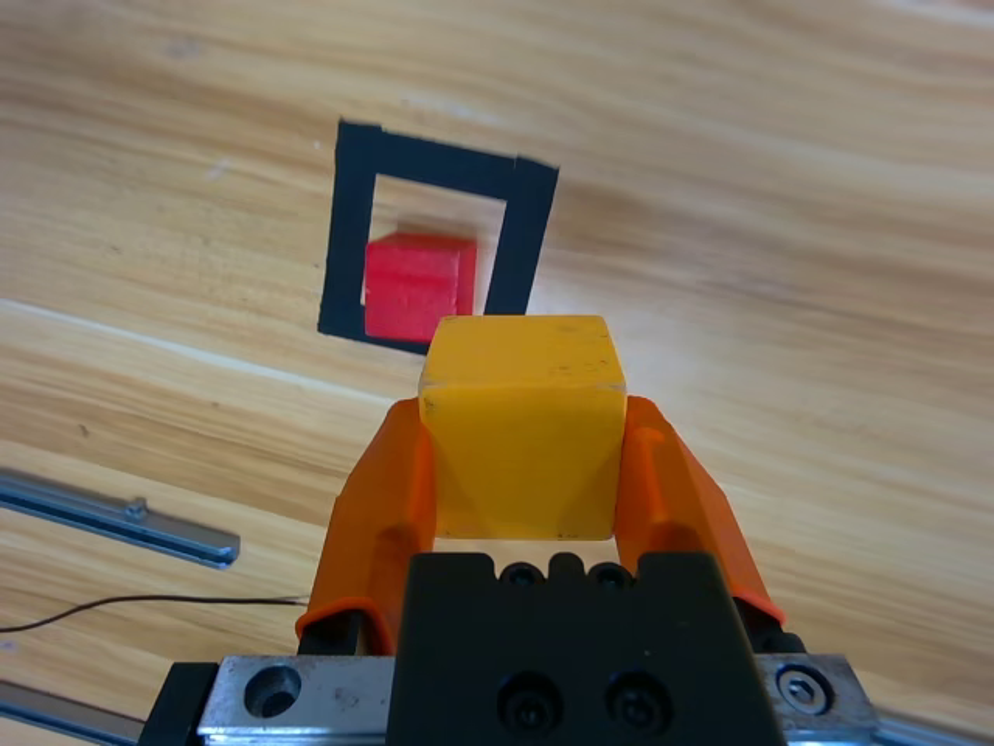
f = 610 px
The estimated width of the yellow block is 0.04 m.
